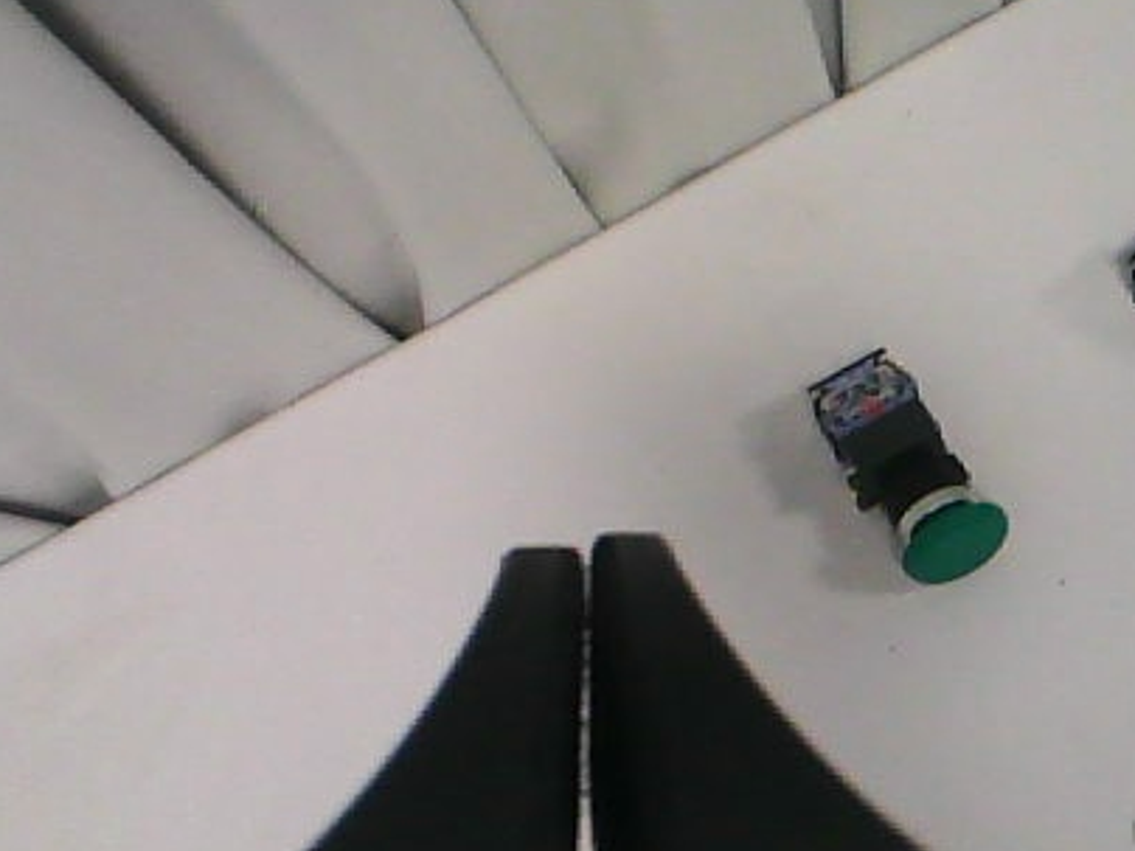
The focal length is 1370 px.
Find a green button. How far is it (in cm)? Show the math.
Location: (962, 535)
Edge pixels: (905, 570), (1004, 511)
Apparent size = √((1004 - 905)² + (570 - 511)²) = 115 px
Physical size ≈ 3.8 cm
Distance from the camera = focal length × physical size / apparent size = 1370 × 3.8 / 115 = 45.3 cm
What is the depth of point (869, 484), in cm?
46.6
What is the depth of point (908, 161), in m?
0.55
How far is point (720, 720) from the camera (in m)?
0.08
